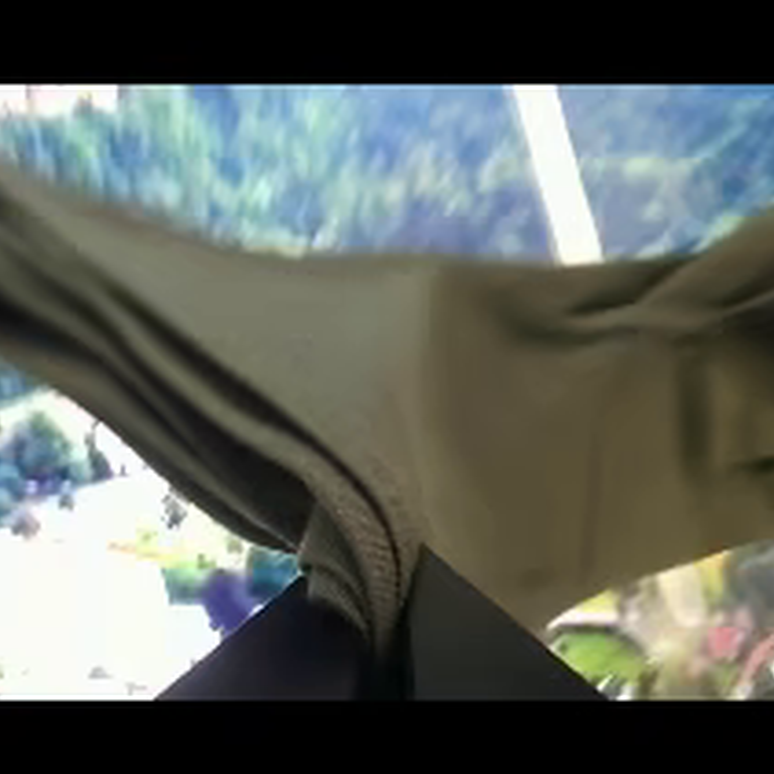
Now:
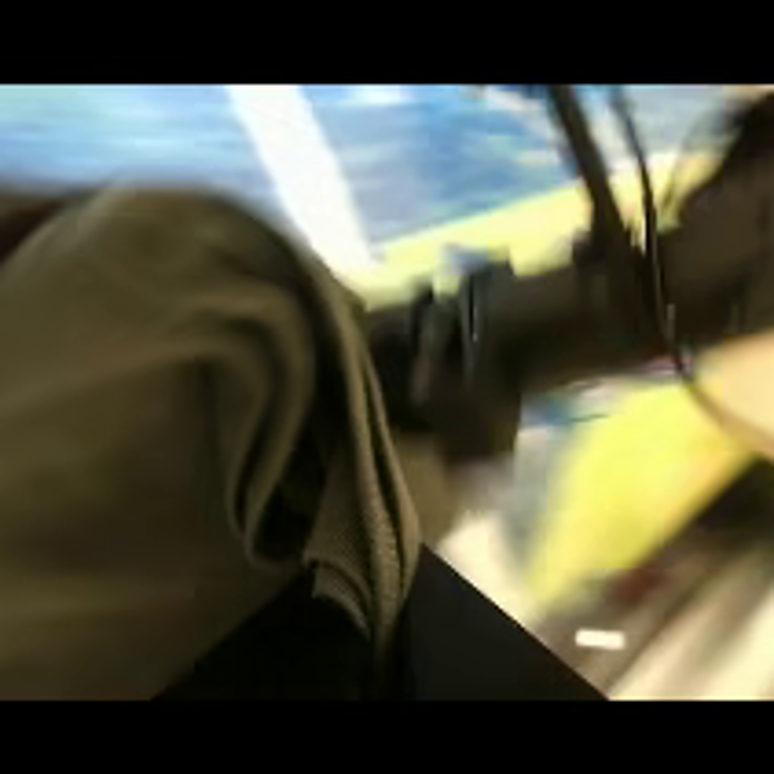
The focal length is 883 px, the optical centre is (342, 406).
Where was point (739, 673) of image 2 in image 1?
out of view
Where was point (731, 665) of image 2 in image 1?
out of view
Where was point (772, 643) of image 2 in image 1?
out of view
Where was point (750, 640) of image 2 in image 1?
out of view
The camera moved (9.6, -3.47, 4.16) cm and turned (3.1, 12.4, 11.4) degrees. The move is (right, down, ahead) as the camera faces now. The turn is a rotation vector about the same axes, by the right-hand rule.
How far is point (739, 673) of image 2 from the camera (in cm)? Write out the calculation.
Same point in image 1: out of view, so can't triangulate
Depth by eye: about 65.2 cm
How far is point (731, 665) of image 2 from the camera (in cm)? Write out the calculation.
Same point in image 1: out of view, so can't triangulate
Depth by eye: about 65.0 cm
